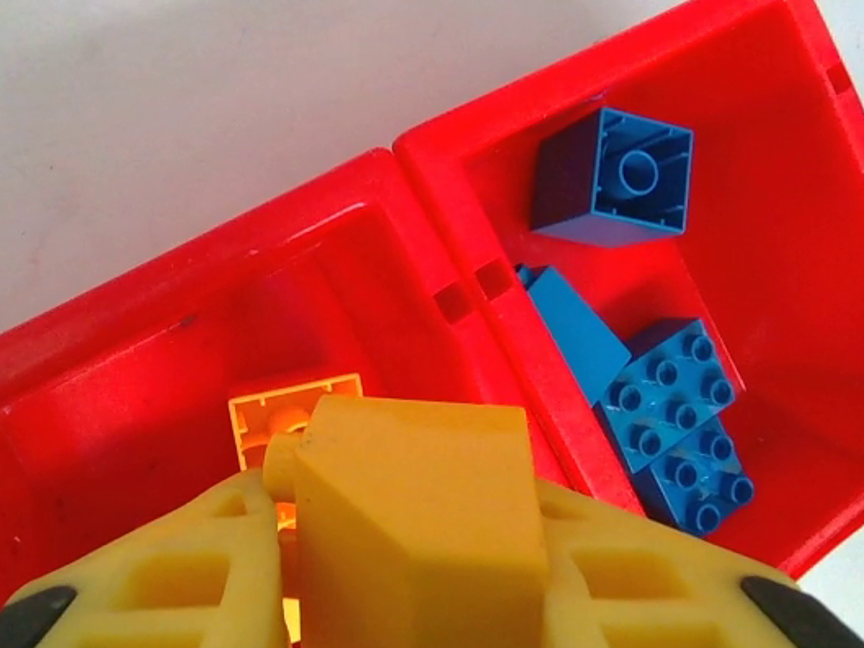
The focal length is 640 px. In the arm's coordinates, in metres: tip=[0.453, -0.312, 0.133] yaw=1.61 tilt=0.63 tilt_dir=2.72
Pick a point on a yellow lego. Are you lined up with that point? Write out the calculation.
Yellow lego: at (422, 554)
Where the gripper would land if lowered straight down: (406, 515)
Gap right in the image ≈ -0.008 m (measured parallel to the ground, though from here the point appears right of the landing spot)
Gap up in the image ≈ 0.004 m
Image right, in the arm's axes = (cos(yaw), sin(yaw)) = (cos(1.61), sin(1.61)) = (-0.039, 0.999)
Image up, in the arm's axes = (-sin(yaw), cos(yaw)) = (-0.999, -0.039)
Move = gap right × image right + gap up × image up = -0.008 × (-0.039, 0.999) + 0.004 × (-0.999, -0.039) = (-0.004, -0.008) m
Target = tip + move = (0.453, -0.312) + (-0.004, -0.008) = (0.449, -0.320) m
Distance to move = √((-0.004)² + (-0.008)²) = 0.009 m
Lined up (within 0.02 m)? 0.009 < 0.02, so yes
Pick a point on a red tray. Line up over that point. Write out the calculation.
Red tray: at (796, 257)
Where the gripper would land if lowered straight down: (406, 515)
Gap right in the image ≈ 0.145 m
Gap up in the image ≈ 0.050 m
Image right, in the arm's axes = (cos(yaw), sin(yaw)) = (cos(1.61), sin(1.61)) = (-0.039, 0.999)
Image up, in the arm's axes = (-sin(yaw), cos(yaw)) = (-0.999, -0.039)
Move = gap right × image right + gap up × image up = 0.145 × (-0.039, 0.999) + 0.050 × (-0.999, -0.039) = (-0.056, 0.143) m
Target = tip + move = (0.453, -0.312) + (-0.056, 0.143) = (0.397, -0.169) m
Distance to move = √((-0.056)² + 0.143²) = 0.154 m
Lined up before the move (within 0.02 m)? 0.154 ≥ 0.02, so no
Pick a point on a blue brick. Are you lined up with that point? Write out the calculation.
Blue brick: at (673, 384)
Where the gripper would land if lowered straight down: (406, 515)
Gap right in the image ≈ 0.118 m
Gap up in the image ≈ 0.011 m
Image right, in the arm's axes = (cos(yaw), sin(yaw)) = (cos(1.61), sin(1.61)) = (-0.039, 0.999)
Image up, in the arm's axes = (-sin(yaw), cos(yaw)) = (-0.999, -0.039)
Move = gap right × image right + gap up × image up = 0.118 × (-0.039, 0.999) + 0.011 × (-0.999, -0.039) = (-0.016, 0.117) m
Target = tip + move = (0.453, -0.312) + (-0.016, 0.117) = (0.437, -0.195) m
Distance to move = √((-0.016)² + 0.117²) = 0.118 m
Lined up (within 0.02 m)? 0.118 ≥ 0.02, so no
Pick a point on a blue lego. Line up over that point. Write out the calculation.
Blue lego: at (611, 186)
Where the gripper would land if lowered straight down: (406, 515)
Gap right in the image ≈ 0.086 m
Gap up in the image ≈ 0.071 m
Image right, in the arm's axes = (cos(yaw), sin(yaw)) = (cos(1.61), sin(1.61)) = (-0.039, 0.999)
Image up, in the arm's axes = (-sin(yaw), cos(yaw)) = (-0.999, -0.039)
Move = gap right × image right + gap up × image up = 0.086 × (-0.039, 0.999) + 0.071 × (-0.999, -0.039) = (-0.074, 0.083) m
Target = tip + move = (0.453, -0.312) + (-0.074, 0.083) = (0.379, -0.229) m
Distance to move = √((-0.074)² + 0.083²) = 0.111 m
Lined up before the move (within 0.02 m)? 0.111 ≥ 0.02, so no
